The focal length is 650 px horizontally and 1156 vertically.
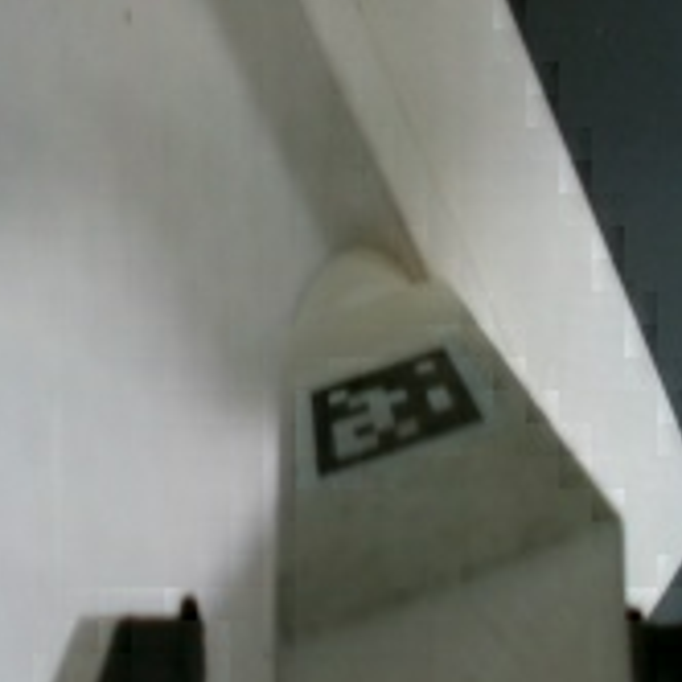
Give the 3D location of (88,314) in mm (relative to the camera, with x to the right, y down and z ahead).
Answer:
(-53, -3, 140)

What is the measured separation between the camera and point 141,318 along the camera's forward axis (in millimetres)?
141

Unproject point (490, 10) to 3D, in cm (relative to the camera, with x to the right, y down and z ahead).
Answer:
(2.6, -3.2, 11.0)

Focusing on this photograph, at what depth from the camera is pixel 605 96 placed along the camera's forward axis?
5.59 inches

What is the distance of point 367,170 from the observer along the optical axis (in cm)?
13.9

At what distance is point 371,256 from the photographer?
14.0 centimetres

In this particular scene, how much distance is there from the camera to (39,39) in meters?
0.133

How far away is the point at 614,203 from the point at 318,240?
67mm

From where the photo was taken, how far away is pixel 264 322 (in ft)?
0.466

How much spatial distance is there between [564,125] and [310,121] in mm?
57

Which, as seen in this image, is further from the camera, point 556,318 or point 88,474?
point 88,474

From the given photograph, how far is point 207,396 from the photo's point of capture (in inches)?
5.65

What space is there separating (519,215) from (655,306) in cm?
5.4

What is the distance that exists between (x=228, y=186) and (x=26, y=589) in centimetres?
6.7

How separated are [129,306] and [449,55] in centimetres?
7.4

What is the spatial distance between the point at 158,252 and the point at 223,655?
5.4cm

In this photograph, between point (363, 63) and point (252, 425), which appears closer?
point (363, 63)

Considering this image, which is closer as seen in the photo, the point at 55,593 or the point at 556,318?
the point at 556,318

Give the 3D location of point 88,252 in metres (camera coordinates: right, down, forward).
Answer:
(-0.053, -0.010, 0.138)

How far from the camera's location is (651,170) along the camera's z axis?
0.145 m

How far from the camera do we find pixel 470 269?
4.54 inches
